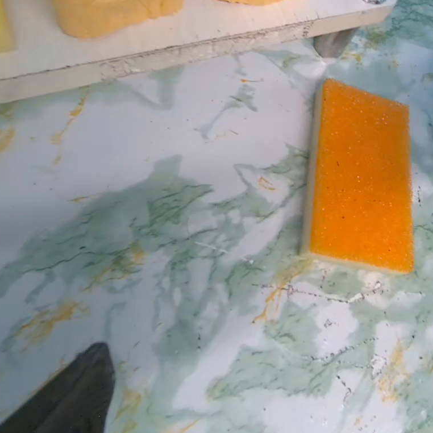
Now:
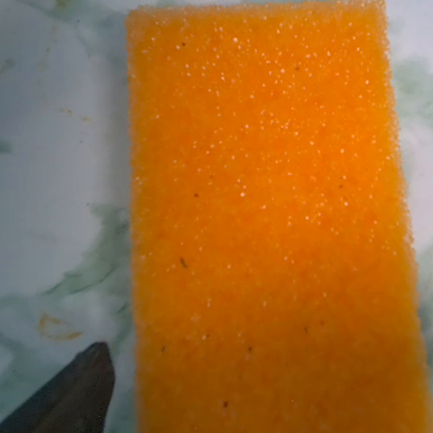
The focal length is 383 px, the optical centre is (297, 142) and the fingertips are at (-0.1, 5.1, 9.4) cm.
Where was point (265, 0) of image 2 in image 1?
[369, 92]
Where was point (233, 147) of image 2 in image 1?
[357, 133]
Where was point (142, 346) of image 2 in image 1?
[318, 187]
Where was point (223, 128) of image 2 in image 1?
[354, 125]
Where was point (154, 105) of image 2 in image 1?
[333, 110]
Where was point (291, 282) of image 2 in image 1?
[370, 185]
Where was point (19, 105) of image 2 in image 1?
[263, 96]
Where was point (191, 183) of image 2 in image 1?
[341, 140]
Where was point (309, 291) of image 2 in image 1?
[376, 189]
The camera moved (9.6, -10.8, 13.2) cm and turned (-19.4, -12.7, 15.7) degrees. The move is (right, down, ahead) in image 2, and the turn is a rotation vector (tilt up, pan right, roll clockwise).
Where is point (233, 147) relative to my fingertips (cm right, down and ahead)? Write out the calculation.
Same point in image 1: (357, 133)
Lens distortion: small
Corrected for the turn = (357, 133) rotated by (19.4, 12.7, -15.7) degrees = (432, -39)
Shift in x = 432 - 233 = 199 px
Pixels from centre = 432 - 297 = 135 px
Depth = (focal length * move right - pixels from centre * move ahead) / shift = (383 * 9.6 - 135 * 13.2) / 199 = (3676.8 - 1782) / 199 = 1894.8 / 199 = 9.5 cm
Right of the camera = (x - centre x) * depth / focal length = (233 - 297) * 9.5 / 383 = -1.6 cm
Down from the camera = (y - centre y) * depth / focal length = (147 - 142) * 9.5 / 383 = 0.1 cm
From the fingertips = (right, down, depth) - fingertips = (-1.6, 0.1, 9.5) - (-0.1, 5.1, 9.4) = (-1.5, -5.0, 0.1) cm
Would the fingertips close on that exact spot? no
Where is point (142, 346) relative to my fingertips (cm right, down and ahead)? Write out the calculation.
Same point in image 1: (318, 187)
Lens distortion: small
Corrected for the turn = (318, 187) rotated by (19.4, 12.7, -15.7) degrees = (401, 36)
Shift in y = 36 - 346 = -310 px
Pixels from centre = 36 - 142 = -106 px
Depth = (focal length * move down - pixels from centre * move ahead) / shift = (383 * (-10.8) - (-106) * 13.2) / (-310) = (-4136.4 - (-1399.2)) / (-310) = -2737.2 / (-310) = 8.8 cm
Right of the camera ~ -3.6 cm
Down from the camera ~ 4.4 cm
From the fingertips = (right, down, depth) - fingertips = (-3.6, 4.4, 8.8) - (-0.1, 5.1, 9.4) = (-3.5, -0.7, -0.6) cm
Would the fingertips close on that exact spot? maybe
